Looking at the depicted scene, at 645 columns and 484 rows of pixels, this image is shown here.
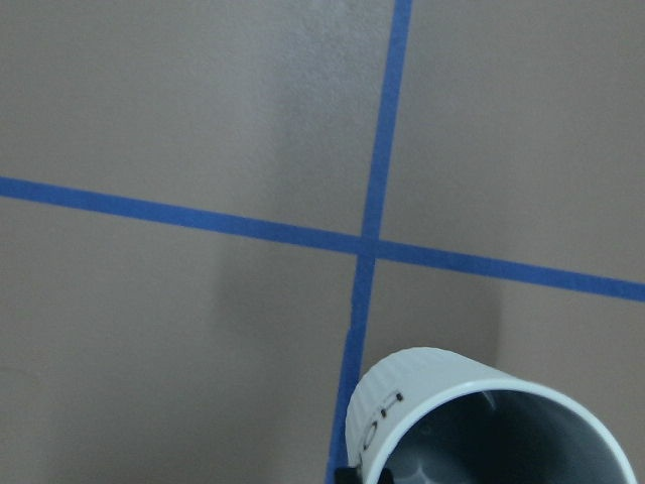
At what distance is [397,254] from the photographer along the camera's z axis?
249mm

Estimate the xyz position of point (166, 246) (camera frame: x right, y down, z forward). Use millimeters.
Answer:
(-81, 3, 241)

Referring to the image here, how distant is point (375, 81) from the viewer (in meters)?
0.261

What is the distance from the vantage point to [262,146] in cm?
25.1

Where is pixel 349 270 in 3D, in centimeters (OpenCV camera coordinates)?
(1.3, 1.6, 24.6)

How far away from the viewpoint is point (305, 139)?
254 mm

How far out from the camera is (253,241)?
0.802ft

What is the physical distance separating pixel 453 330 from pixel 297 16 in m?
0.193

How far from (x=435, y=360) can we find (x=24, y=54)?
0.866ft

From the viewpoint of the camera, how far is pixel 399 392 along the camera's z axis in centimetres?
17.7

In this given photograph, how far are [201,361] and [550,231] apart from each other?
199 millimetres

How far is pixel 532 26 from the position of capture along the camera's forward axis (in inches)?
10.71

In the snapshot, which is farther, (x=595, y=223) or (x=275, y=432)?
(x=595, y=223)

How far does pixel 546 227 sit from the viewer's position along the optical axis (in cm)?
25.7

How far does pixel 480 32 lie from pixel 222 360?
23.2 centimetres

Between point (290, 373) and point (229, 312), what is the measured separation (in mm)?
44

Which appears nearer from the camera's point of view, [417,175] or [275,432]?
[275,432]

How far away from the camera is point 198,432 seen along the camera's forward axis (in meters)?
0.230

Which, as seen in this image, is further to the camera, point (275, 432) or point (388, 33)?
point (388, 33)

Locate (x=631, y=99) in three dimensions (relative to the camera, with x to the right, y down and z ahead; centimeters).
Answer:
(18.0, -8.2, 27.1)

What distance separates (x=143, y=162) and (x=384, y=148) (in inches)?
5.08
